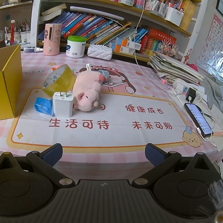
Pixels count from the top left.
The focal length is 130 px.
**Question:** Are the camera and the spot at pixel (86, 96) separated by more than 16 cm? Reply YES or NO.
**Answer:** YES

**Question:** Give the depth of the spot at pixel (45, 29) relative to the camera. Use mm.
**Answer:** 455 mm

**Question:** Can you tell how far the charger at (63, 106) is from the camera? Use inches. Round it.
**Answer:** 10 in

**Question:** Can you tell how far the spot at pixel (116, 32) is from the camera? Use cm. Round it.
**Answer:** 66 cm

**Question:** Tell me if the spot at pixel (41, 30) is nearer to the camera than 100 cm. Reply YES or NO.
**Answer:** YES

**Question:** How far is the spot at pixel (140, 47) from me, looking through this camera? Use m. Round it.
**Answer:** 0.69 m

